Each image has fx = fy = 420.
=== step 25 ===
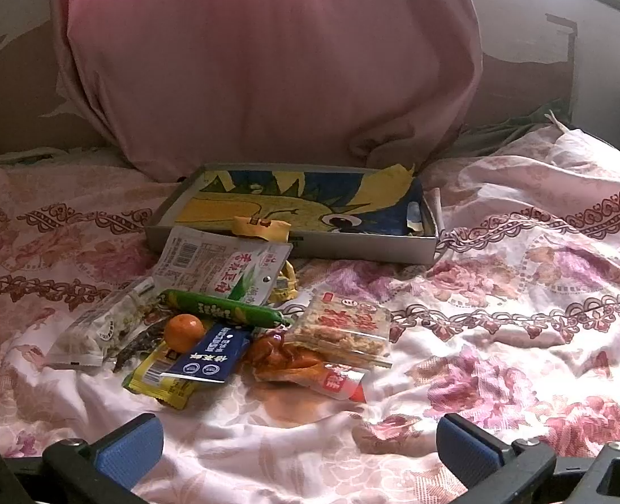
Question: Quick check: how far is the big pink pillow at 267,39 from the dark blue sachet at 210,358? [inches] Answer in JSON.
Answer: {"result_in": 27}

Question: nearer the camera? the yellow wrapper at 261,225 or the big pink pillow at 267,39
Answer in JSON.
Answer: {"result": "yellow wrapper"}

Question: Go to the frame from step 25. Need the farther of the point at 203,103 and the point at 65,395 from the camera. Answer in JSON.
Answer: {"result": "point at 203,103"}

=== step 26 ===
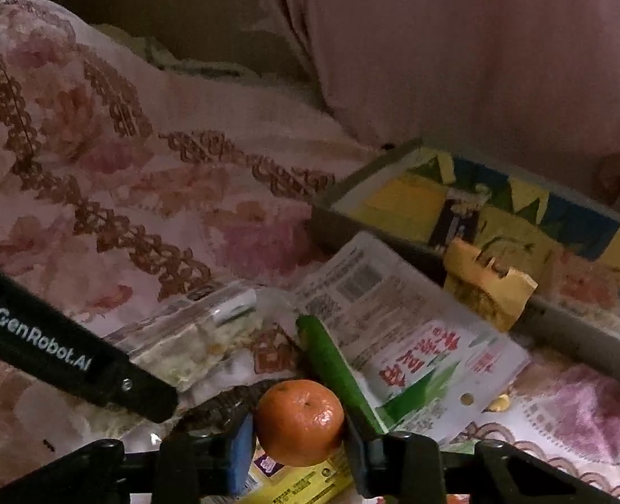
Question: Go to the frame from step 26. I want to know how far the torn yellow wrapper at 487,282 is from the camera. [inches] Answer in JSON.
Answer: {"result_in": 10}

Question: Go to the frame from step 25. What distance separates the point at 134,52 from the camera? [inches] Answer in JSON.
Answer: {"result_in": 30}

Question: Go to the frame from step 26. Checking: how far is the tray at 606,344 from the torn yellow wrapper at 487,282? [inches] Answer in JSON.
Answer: {"result_in": 4}

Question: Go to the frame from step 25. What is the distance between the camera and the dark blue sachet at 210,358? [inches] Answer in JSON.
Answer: {"result_in": 12}

